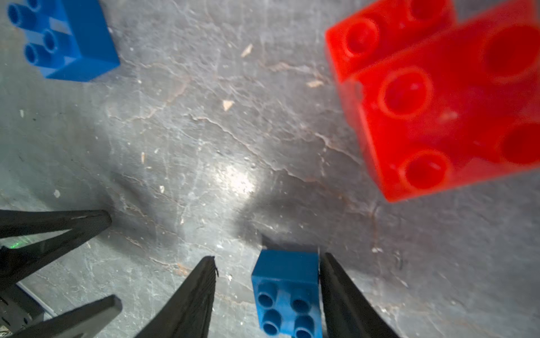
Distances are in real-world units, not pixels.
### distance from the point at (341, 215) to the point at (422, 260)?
4.0cm

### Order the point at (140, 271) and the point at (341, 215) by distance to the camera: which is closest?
the point at (341, 215)

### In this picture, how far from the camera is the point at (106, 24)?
10.2cm

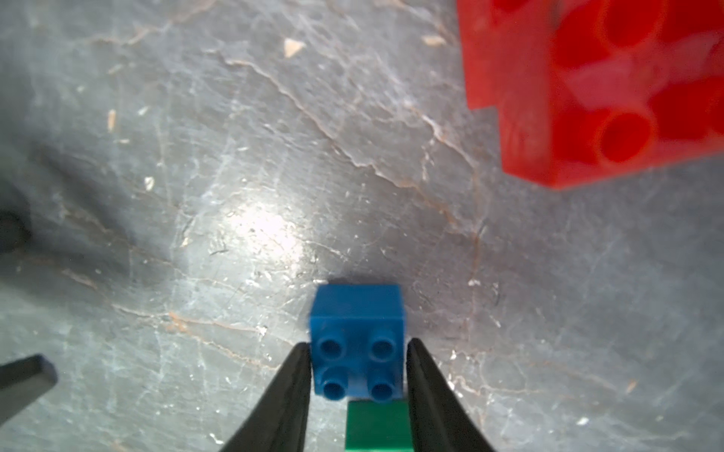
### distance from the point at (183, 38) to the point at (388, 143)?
7.0cm

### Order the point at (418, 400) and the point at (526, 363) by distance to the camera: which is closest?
the point at (418, 400)

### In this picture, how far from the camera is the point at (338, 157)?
8.6cm

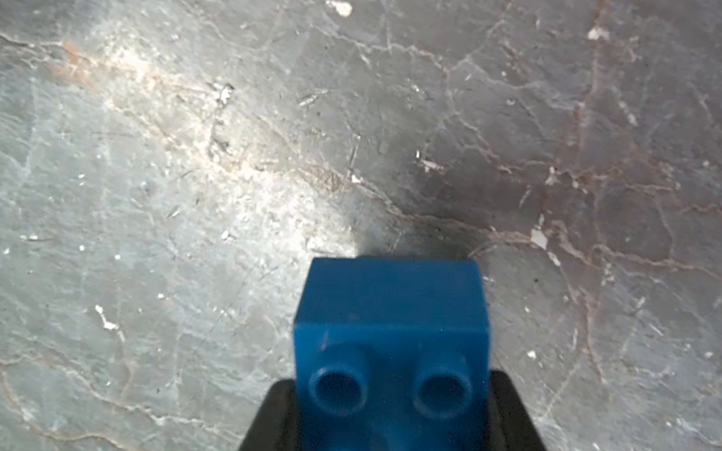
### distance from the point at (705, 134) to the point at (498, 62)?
5.1cm

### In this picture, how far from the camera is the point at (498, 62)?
11.4cm

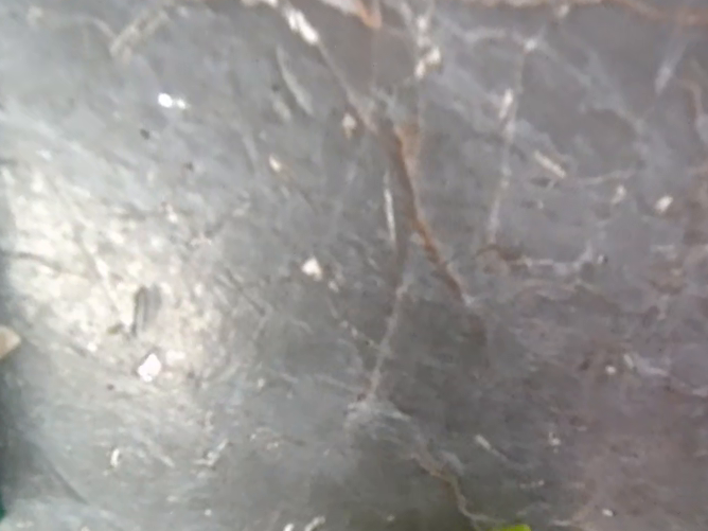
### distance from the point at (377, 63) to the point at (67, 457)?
6.5cm

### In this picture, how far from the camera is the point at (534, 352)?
9.5cm

